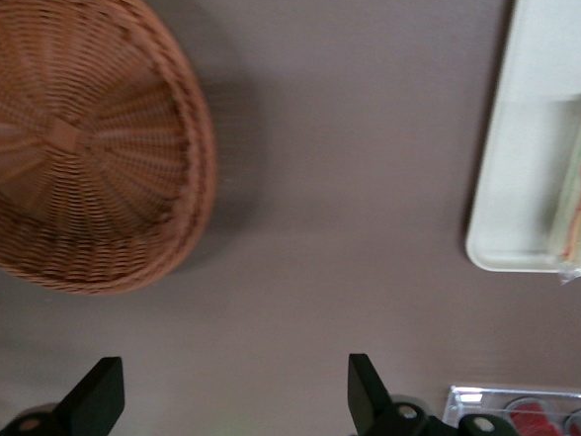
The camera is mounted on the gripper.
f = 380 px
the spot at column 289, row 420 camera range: 51 cm
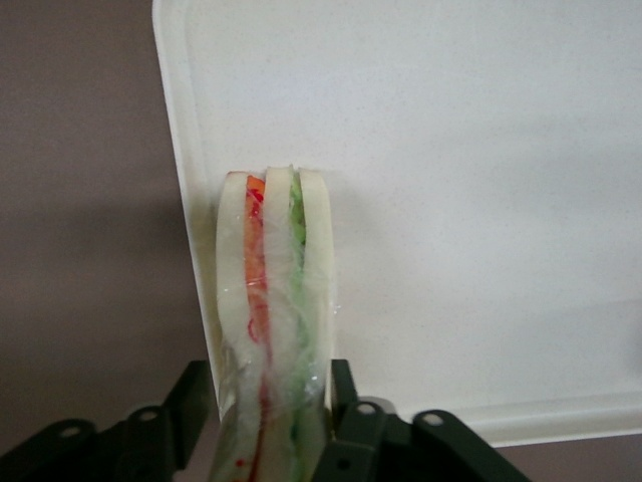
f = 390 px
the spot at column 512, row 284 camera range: 21 cm
